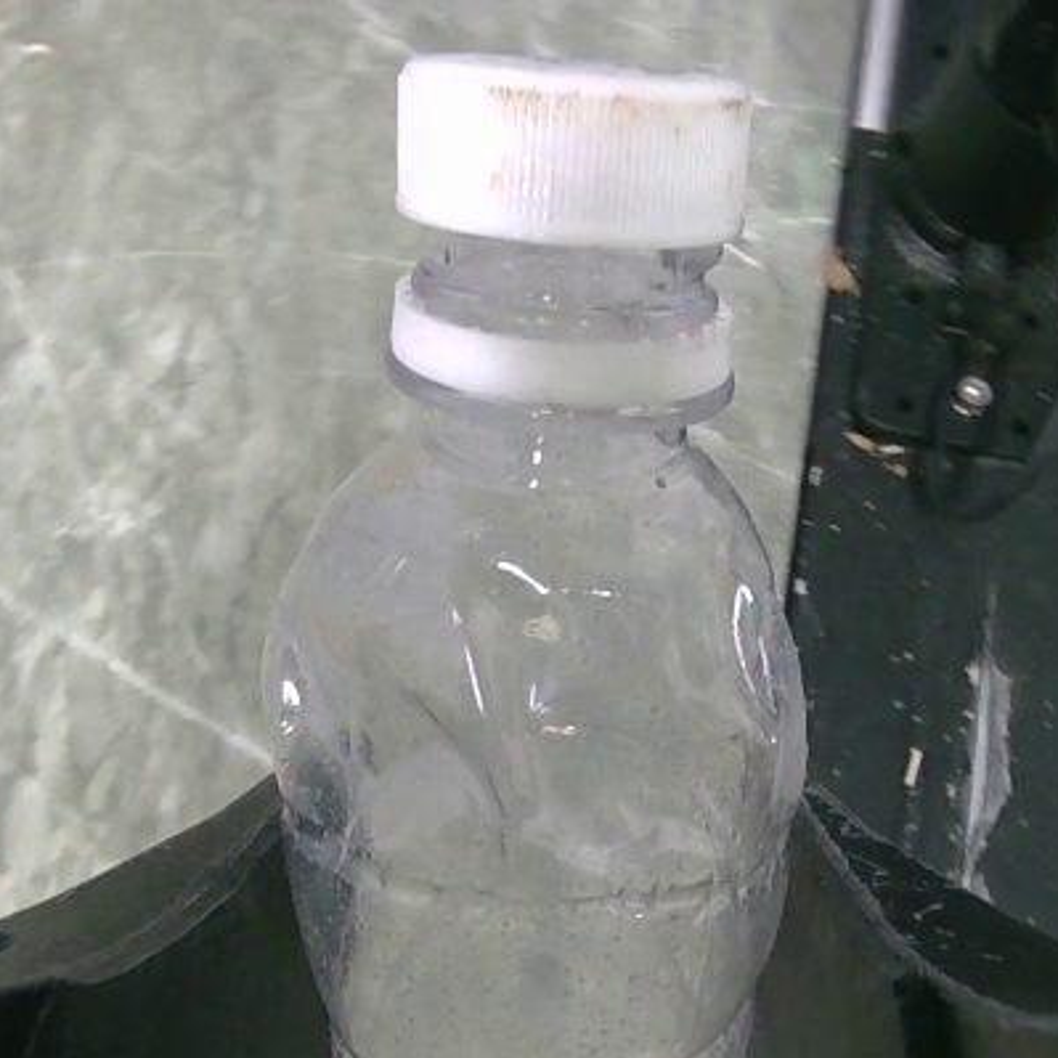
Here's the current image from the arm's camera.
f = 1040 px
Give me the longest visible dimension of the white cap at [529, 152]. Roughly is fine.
3cm
